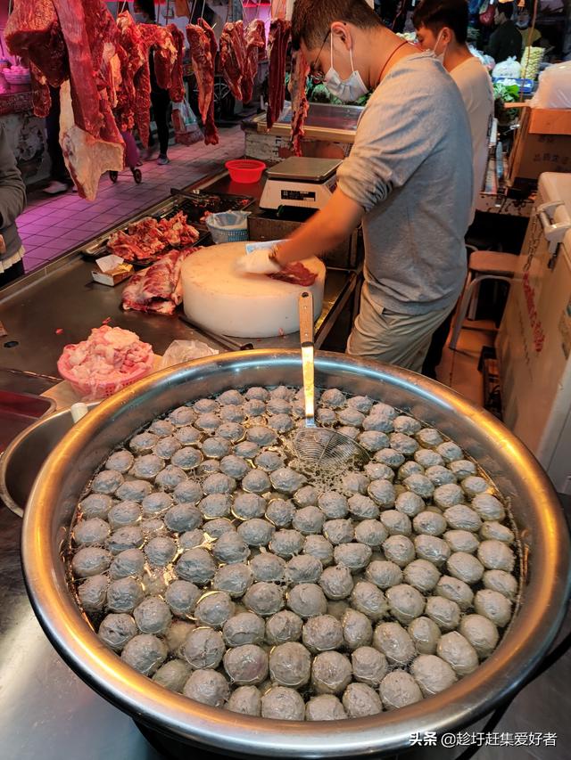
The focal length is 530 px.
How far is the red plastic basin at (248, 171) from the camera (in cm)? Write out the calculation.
Opposite edges: (225, 167), (266, 167)
True size ≈ 31.2 cm
Size in the image = 266 − 225 = 41 px
Depth = focal length × true size / size in the image = 530 × 31.2 / 41 = 403.3 cm
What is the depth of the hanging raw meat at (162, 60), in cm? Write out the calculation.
Opposite edges: (147, 23), (167, 90)
True size ≈ 34.5 cm
Size in the image = √((167 − 147)² + (90 − 23)²) = 70 px
Depth = focal length × true size / size in the image = 530 × 34.5 / 70 = 261.2 cm
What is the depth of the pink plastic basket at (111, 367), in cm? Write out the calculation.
Opposite edges: (61, 378), (151, 347)
True size ≈ 33.7 cm
Size in the image = √((151 − 61)² + (378 − 347)²) = 95 px
Depth = focal length × true size / size in the image = 530 × 33.7 / 95 = 188.0 cm
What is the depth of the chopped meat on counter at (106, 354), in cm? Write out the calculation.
Opposite edges: (59, 358), (154, 358)
True size ≈ 35.3 cm
Size in the image = 154 − 59 = 95 px
Depth = focal length × true size / size in the image = 530 × 35.3 / 95 = 196.9 cm
